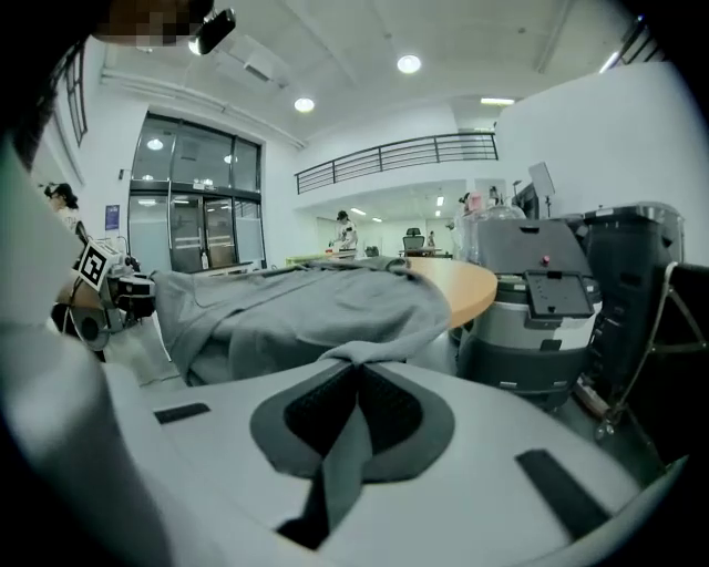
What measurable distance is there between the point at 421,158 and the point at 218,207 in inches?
211.28

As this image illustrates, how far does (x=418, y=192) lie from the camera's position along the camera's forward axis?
4356mm

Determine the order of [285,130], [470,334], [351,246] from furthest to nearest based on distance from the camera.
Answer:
1. [285,130]
2. [351,246]
3. [470,334]

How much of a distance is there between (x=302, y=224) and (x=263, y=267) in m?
2.152

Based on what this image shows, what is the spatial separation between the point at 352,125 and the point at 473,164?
3.750m

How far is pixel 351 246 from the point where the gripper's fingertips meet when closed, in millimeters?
3570

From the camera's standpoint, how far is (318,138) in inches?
186.60

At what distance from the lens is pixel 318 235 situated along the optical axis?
6.710 m

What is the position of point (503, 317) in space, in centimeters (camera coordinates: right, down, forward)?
(50.3, 13.9, 45.7)

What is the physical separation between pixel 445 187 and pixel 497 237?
14.110ft

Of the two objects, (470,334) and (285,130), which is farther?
(285,130)

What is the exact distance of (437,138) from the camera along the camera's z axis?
332.5 cm

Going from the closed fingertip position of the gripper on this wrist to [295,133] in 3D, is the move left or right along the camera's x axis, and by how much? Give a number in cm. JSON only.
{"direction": "left", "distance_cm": 214.8}

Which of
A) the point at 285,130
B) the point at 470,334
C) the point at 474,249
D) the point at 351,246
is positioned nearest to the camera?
the point at 470,334

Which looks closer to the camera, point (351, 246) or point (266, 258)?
point (351, 246)

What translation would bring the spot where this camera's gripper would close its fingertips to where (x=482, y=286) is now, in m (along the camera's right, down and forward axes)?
(0.268, -0.033, 0.193)

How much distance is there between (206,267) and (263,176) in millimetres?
3892

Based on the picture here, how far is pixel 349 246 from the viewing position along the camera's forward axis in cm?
357.9

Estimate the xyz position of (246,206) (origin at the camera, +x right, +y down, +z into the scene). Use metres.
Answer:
(-3.241, -2.069, 4.182)

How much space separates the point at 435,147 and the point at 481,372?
16.060 feet

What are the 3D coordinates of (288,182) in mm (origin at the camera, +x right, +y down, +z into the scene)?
(-2322, -3228, 5021)

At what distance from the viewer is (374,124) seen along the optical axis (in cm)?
392.5

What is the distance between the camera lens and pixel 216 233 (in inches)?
135.18

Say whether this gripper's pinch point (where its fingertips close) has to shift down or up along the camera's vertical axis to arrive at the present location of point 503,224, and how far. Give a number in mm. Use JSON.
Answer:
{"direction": "up", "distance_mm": 300}

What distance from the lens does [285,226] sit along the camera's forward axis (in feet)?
16.808

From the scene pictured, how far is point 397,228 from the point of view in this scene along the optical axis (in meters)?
7.714
